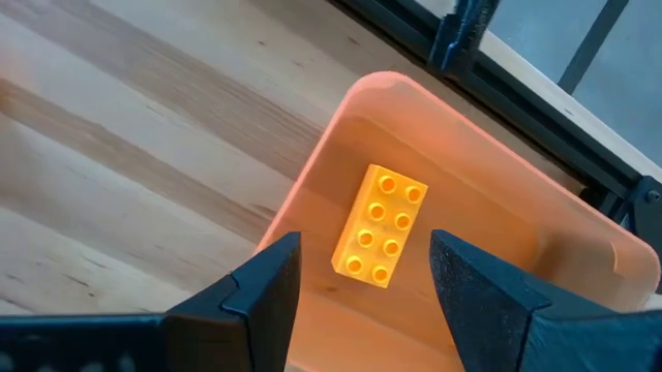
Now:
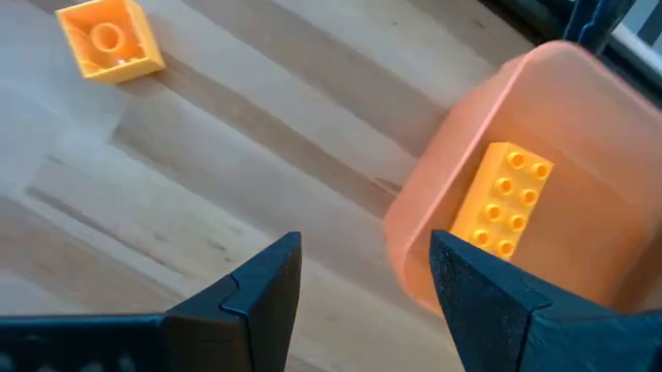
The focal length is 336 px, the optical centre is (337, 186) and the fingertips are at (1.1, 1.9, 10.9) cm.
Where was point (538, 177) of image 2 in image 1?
[411, 201]
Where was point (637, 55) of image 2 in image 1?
[510, 71]
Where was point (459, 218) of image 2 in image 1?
[339, 243]
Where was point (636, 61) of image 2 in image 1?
[508, 78]
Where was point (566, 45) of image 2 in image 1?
[396, 76]
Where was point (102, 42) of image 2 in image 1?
out of view
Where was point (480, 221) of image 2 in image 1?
[354, 247]
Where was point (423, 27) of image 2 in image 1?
[294, 46]
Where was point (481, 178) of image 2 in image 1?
[359, 202]
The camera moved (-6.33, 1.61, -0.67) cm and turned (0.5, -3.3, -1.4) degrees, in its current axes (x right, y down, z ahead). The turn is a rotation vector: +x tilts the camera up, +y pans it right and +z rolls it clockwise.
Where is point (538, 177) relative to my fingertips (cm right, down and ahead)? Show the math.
In image 1: (411, 201)
Lens distortion: small
Without the rotation = (411, 201) rotated by (-0.5, 3.3, 1.4) degrees = (431, 206)
Shift in x = 431 - 538 = -107 px
Pixels from centre = 431 - 337 = 94 px
Depth = (focal length * move right - pixels from centre * move ahead) / shift = (336 * (-6.33) - 94 * (-0.67)) / (-107) = (-2126.88 - (-62.98)) / (-107) = -2063.9 / (-107) = 19.3 cm
Right of the camera = (x - centre x) * depth / focal length = (538 - 337) * 19.3 / 336 = 11.5 cm
Down from the camera = (y - centre y) * depth / focal length = (177 - 186) * 19.3 / 336 = -0.5 cm
From the fingertips = (right, down, depth) - fingertips = (11.5, -0.5, 19.3) - (1.1, 1.9, 10.9) = (10.4, -2.4, 8.4) cm
Between the fingers? no
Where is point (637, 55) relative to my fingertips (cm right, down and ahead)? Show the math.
In image 1: (510, 71)
Lens distortion: small
Without the rotation = (510, 71) rotated by (-0.5, 3.3, 1.4) degrees = (538, 75)
Shift in x = 538 - 637 = -99 px
Pixels from centre = 538 - 337 = 201 px
Depth = (focal length * move right - pixels from centre * move ahead) / shift = (336 * (-6.33) - 201 * (-0.67)) / (-99) = (-2126.88 - (-134.67)) / (-99) = -1992.21 / (-99) = 20.1 cm
Right of the camera ≈ 18.1 cm
Down from the camera ≈ -8.0 cm
From the fingertips = (right, down, depth) - fingertips = (18.1, -8.0, 20.1) - (1.1, 1.9, 10.9) = (17.0, -9.9, 9.2) cm
Between the fingers? no
